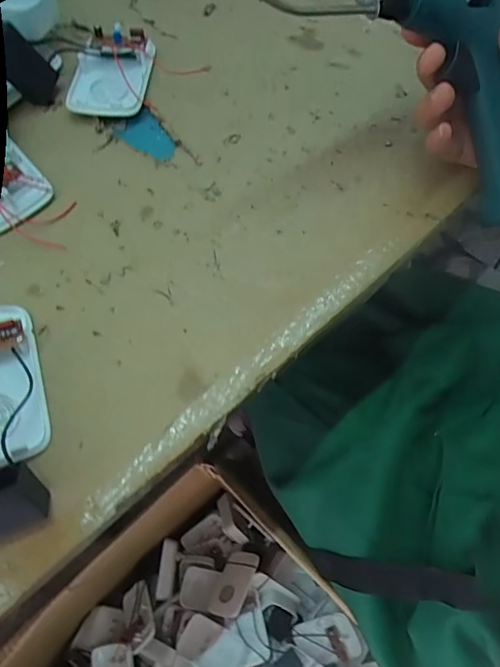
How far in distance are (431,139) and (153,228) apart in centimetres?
19.2

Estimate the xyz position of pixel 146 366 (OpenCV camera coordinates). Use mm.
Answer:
(-63, 20, 272)

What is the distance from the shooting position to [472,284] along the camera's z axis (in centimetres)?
45.7

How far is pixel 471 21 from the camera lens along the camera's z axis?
0.858 ft

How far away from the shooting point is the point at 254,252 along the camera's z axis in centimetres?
30.3

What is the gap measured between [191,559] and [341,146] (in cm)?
66.2

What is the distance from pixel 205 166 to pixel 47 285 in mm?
142

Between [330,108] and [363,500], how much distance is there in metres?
0.316

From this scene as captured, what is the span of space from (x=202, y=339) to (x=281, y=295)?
5.8 cm

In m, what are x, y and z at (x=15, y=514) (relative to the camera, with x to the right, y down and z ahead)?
(-0.117, 0.090, 0.223)

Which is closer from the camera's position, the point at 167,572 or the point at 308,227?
the point at 308,227

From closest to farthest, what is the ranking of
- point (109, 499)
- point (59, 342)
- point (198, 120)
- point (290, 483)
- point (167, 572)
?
1. point (109, 499)
2. point (59, 342)
3. point (198, 120)
4. point (290, 483)
5. point (167, 572)

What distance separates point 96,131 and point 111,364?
0.629 ft

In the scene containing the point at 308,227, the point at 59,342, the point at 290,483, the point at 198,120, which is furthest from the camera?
the point at 290,483

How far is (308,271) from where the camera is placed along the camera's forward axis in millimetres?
295

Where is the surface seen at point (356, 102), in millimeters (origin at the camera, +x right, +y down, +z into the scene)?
(86, -185, 359)

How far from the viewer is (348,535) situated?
368 mm

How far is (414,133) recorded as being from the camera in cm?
33.9

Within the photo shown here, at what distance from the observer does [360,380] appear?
0.436m

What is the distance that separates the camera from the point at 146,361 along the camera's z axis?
10.75 inches

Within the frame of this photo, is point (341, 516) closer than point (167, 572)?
Yes

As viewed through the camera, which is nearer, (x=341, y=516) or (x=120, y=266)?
(x=120, y=266)

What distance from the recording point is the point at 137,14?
16.13 inches
